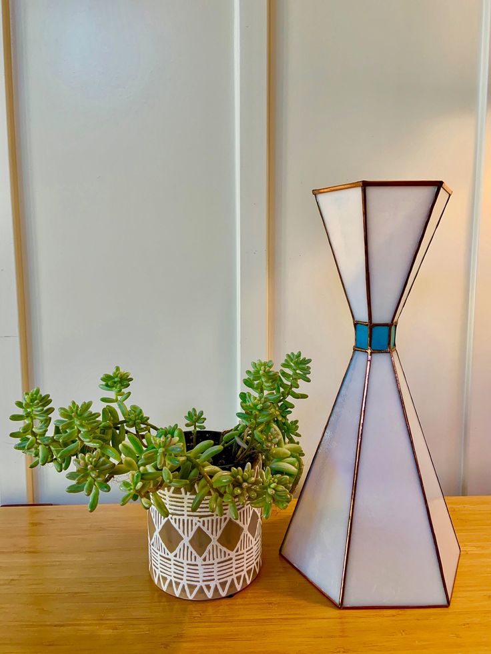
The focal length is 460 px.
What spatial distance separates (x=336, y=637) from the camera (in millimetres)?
463

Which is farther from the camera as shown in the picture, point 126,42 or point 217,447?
point 126,42

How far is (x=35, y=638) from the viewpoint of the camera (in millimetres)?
462

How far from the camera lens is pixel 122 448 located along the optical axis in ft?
1.50

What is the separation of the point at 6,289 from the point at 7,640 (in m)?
0.48

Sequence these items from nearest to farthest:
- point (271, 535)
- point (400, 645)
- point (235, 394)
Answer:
point (400, 645), point (271, 535), point (235, 394)

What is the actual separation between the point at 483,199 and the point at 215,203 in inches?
16.8

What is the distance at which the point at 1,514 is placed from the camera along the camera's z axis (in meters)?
0.70

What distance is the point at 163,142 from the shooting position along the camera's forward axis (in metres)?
0.72

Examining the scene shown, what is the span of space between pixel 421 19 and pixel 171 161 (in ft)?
1.43

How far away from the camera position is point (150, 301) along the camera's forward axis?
75cm

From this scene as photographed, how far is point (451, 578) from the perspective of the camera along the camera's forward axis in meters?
0.53

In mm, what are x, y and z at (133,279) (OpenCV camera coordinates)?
(-181, -77, 747)

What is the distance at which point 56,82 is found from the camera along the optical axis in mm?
718

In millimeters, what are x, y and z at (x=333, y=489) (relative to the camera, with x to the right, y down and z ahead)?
(102, 187, 536)

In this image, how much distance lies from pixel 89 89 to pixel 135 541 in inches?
26.5

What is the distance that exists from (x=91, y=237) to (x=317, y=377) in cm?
43

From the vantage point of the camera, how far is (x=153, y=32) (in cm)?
71

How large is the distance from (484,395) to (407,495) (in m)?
0.35

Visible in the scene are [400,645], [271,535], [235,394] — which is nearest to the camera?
[400,645]

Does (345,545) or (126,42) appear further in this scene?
(126,42)

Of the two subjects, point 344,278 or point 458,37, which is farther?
point 458,37

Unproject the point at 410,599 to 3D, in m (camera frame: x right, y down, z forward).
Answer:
(0.18, 0.29, 0.50)
